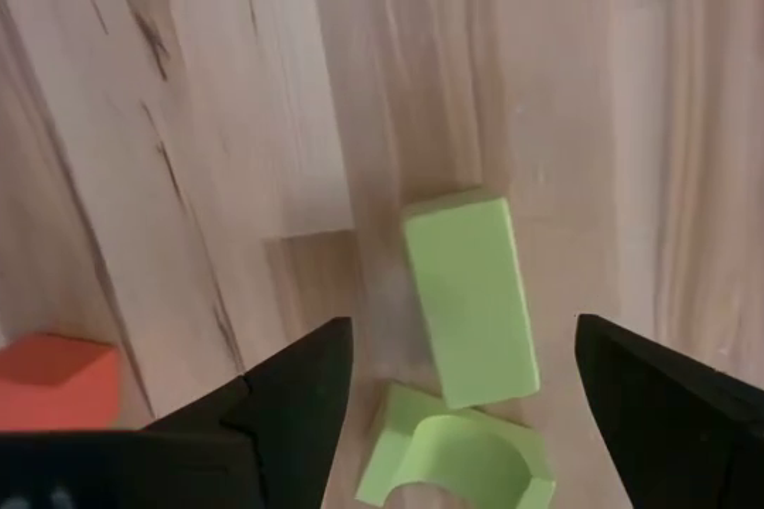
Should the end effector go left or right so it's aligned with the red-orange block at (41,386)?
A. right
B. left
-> B
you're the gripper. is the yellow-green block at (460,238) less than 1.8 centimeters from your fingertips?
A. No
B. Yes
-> A
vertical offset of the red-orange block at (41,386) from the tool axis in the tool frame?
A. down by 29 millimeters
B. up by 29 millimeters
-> A
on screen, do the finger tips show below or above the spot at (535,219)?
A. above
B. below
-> B
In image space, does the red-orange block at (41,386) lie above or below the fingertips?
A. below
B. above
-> A
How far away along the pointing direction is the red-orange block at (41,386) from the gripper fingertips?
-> 18 millimeters
